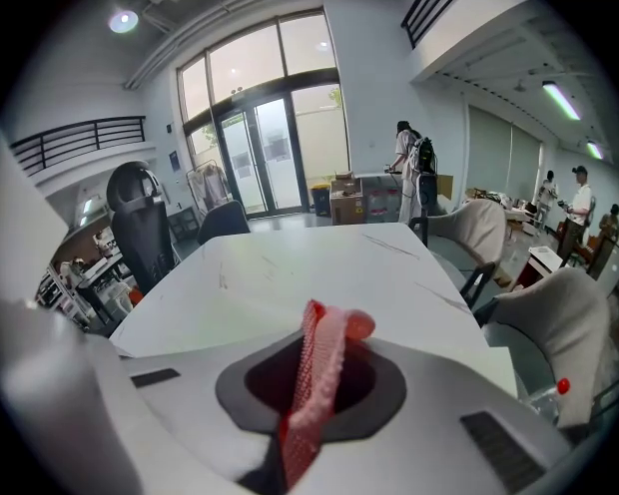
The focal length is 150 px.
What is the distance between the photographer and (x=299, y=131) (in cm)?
248.4

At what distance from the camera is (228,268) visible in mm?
344

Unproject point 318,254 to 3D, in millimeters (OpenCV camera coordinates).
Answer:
(21, 16, 329)

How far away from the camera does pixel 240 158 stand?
2.82m

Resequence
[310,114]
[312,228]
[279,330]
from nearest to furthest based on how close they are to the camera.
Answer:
[279,330], [312,228], [310,114]

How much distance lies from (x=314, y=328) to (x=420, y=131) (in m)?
3.35

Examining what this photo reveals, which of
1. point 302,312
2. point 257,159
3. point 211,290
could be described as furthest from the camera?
point 257,159

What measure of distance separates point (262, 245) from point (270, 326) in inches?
10.74

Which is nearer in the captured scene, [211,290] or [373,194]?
[211,290]

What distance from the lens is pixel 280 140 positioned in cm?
258.8

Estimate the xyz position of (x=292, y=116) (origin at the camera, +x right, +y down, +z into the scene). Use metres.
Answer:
(-0.341, -2.452, 2.325)

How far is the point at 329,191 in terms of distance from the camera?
2.48m

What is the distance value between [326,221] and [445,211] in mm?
2058

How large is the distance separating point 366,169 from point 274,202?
2.01m

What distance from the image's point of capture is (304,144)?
2.60m

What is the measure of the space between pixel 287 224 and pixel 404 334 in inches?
113.65

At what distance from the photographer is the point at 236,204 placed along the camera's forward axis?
106.6 cm

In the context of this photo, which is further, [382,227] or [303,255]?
[382,227]

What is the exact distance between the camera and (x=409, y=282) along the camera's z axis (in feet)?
0.70

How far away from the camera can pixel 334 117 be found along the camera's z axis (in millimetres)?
2259

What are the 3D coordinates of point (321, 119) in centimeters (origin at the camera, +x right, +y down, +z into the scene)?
(21.0, -236.7, 231.6)

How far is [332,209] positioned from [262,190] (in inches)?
70.97

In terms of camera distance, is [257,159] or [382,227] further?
[257,159]
